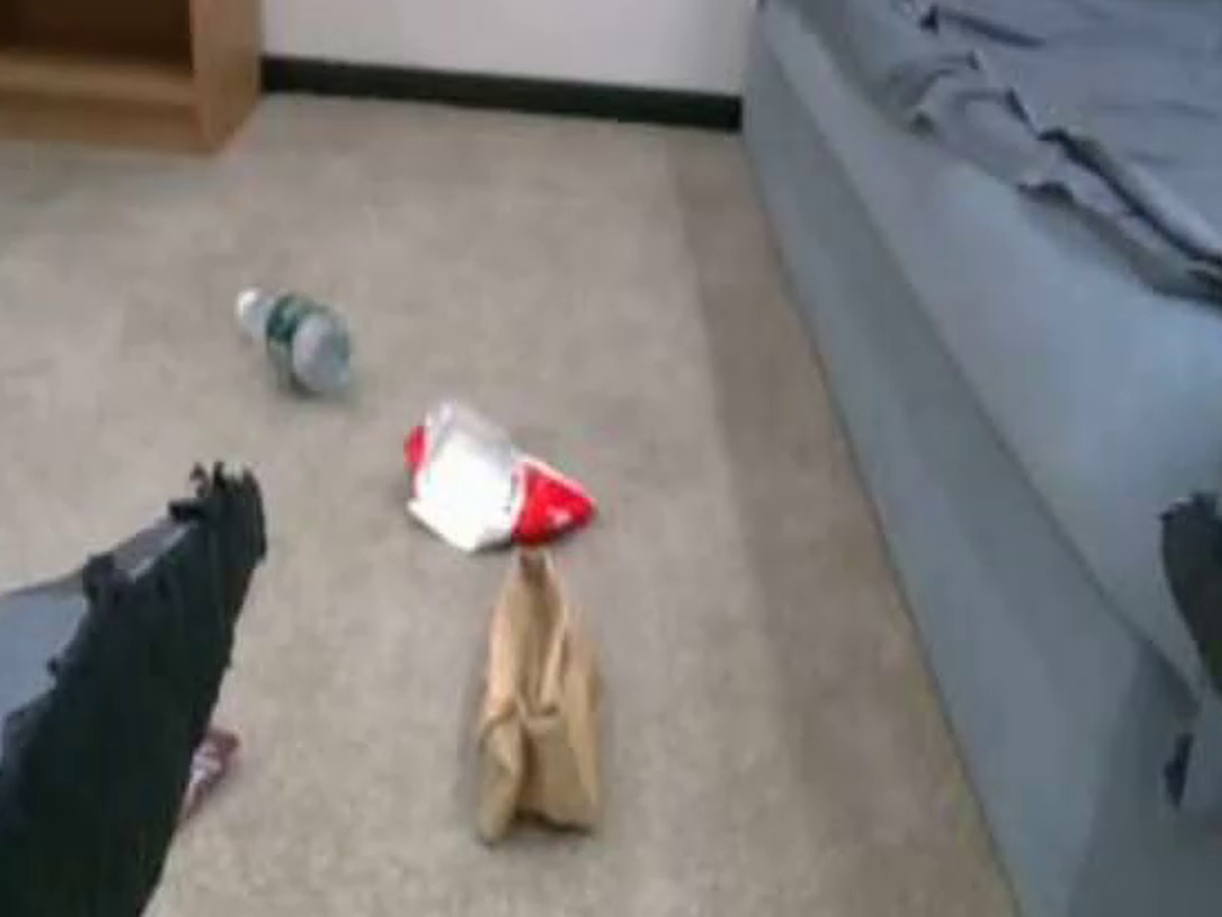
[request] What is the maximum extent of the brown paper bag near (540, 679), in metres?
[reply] 0.173 metres.
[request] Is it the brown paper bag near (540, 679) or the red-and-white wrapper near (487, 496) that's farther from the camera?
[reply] The red-and-white wrapper.
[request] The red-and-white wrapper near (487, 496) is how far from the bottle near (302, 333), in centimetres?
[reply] 25.5 centimetres.
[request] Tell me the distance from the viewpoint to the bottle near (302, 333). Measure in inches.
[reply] 39.8 inches.
